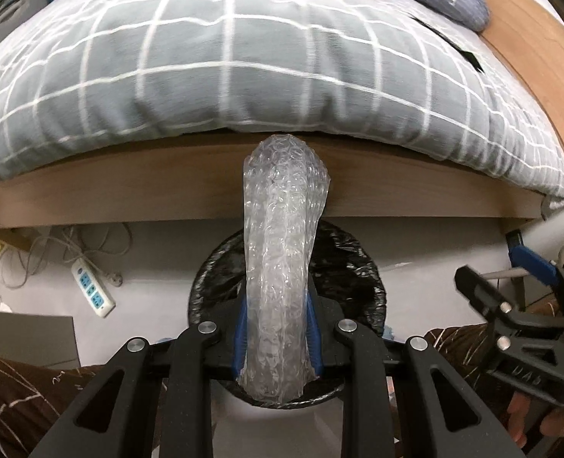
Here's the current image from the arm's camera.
For this image, is the camera closer to the spot at pixel (x=139, y=226) or not, when compared with the spot at pixel (x=250, y=263)?
a) No b) Yes
Answer: a
For this image, is the camera closer to the spot at pixel (x=319, y=418) or not, when compared with the spot at pixel (x=235, y=61)?
a) No b) Yes
Answer: a
For this image, is the camera closer to the spot at pixel (x=255, y=193) or not, when compared with the spot at pixel (x=229, y=397)?
a) No b) Yes
Answer: b
depth of the spot at pixel (x=248, y=101)
a) 0.119 m b) 0.225 m c) 0.033 m d) 0.063 m
Answer: a
